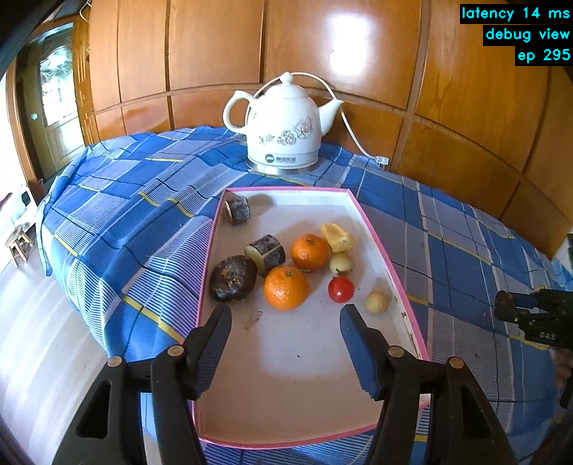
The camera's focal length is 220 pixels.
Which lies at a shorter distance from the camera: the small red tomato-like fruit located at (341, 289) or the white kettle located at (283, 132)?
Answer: The small red tomato-like fruit.
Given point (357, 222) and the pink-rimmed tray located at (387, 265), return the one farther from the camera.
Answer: Point (357, 222).
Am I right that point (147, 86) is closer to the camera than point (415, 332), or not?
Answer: No.
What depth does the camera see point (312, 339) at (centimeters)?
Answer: Around 18.6cm.
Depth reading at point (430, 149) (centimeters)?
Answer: Around 41.9cm.
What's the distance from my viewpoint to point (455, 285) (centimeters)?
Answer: Around 24.5cm.
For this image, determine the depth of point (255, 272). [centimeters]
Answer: Around 20.0cm.
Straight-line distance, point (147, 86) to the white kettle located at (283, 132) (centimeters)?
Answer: Around 71.9cm.
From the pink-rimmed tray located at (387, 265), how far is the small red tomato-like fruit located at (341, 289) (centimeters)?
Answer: Around 6.4cm.
